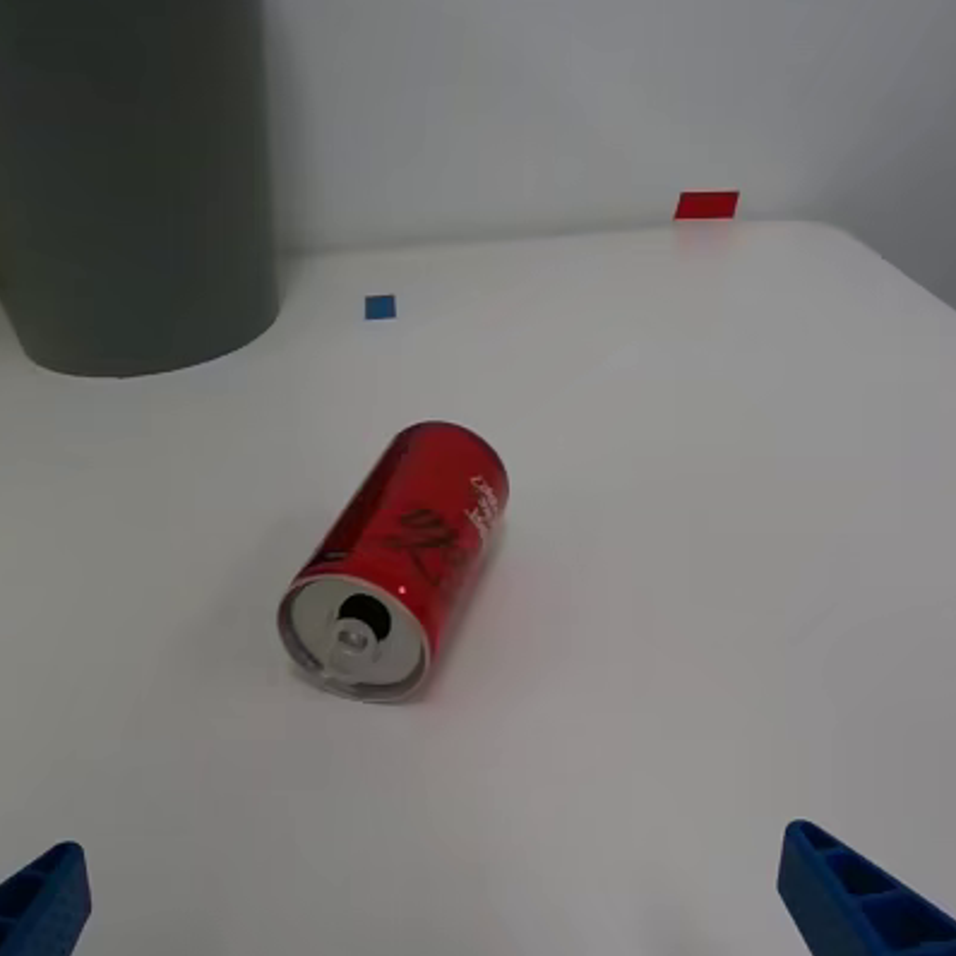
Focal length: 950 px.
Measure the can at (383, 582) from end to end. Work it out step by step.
Physical size ≈ 11.1 cm
Edge pixels: (330, 690), (461, 428)
Size in the image = sqrt((461 - 330)^2 + (690 - 428)^2) = 293 px
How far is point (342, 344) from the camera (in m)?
0.543
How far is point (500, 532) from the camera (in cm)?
39.0
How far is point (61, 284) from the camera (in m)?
0.488
